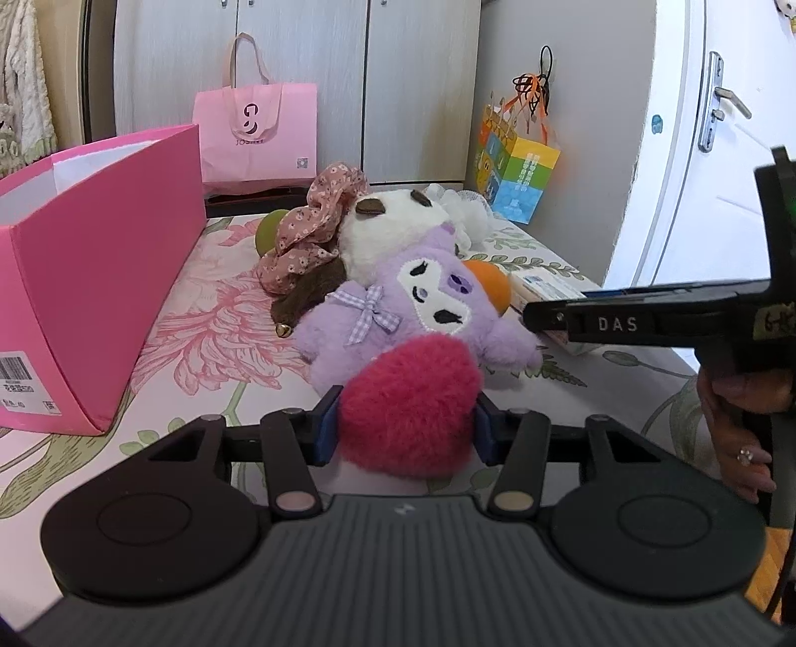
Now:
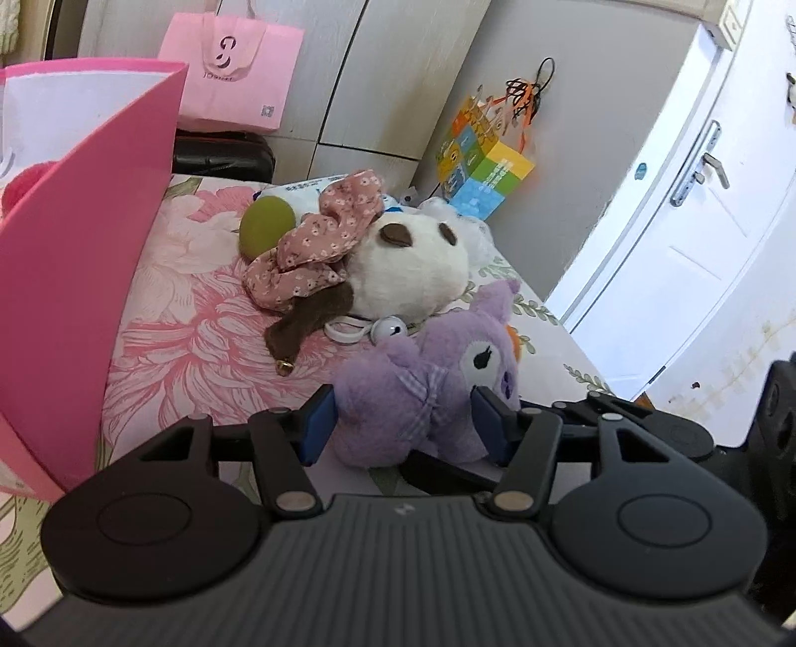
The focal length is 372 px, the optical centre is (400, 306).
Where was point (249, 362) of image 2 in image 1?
[255, 330]
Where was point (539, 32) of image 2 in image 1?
[530, 26]
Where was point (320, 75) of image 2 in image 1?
[346, 122]
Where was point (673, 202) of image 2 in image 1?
[702, 148]
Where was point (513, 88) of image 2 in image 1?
[522, 85]
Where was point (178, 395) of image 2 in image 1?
[193, 357]
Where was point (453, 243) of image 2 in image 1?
[427, 204]
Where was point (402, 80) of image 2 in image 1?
[423, 109]
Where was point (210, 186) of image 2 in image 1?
[240, 221]
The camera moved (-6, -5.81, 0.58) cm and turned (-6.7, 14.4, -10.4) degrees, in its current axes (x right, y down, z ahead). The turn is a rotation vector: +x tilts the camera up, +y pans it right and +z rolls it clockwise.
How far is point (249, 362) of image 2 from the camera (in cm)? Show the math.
Match in image 1: (255, 330)
Lens distortion: too large to triangulate
Estimated depth ≈ 17.8 cm
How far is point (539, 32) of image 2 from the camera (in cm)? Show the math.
Match in image 1: (530, 26)
Lens distortion: too large to triangulate
Estimated depth ≈ 69.4 cm
